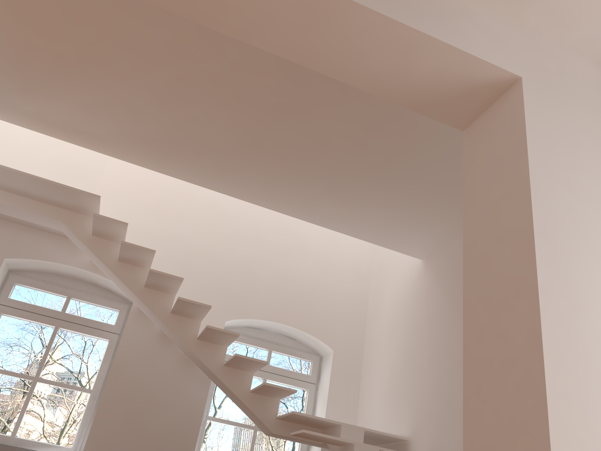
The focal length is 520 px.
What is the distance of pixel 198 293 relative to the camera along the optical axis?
18.7 ft

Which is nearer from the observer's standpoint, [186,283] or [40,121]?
[40,121]

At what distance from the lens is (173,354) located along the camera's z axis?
534 centimetres

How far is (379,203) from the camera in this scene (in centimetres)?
467

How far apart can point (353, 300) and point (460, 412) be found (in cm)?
241

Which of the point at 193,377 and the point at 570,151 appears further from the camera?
the point at 193,377

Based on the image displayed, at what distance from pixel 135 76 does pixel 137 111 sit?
40 centimetres

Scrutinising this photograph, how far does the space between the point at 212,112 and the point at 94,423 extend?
310cm

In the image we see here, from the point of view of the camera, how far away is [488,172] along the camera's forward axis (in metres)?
2.74

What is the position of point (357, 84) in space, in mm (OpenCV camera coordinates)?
(320, -795, 2944)

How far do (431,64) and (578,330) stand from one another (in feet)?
4.87

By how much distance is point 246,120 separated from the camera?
13.0 ft

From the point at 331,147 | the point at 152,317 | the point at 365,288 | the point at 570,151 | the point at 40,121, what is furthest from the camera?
the point at 365,288

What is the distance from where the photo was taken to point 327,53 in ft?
9.13

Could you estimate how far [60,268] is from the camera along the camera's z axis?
5.45 metres

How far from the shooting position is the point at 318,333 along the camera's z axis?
603 centimetres

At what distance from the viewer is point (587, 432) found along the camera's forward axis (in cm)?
191

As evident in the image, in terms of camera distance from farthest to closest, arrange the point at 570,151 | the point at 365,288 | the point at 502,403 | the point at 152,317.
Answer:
the point at 365,288 > the point at 152,317 > the point at 570,151 > the point at 502,403

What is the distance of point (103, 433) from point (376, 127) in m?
3.71

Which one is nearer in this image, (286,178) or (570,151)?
(570,151)

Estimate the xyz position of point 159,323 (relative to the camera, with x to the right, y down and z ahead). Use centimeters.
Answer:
(-131, 92, 486)

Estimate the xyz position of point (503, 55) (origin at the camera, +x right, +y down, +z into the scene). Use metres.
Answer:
(1.07, -0.90, 2.74)

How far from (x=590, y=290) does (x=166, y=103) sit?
3.08m
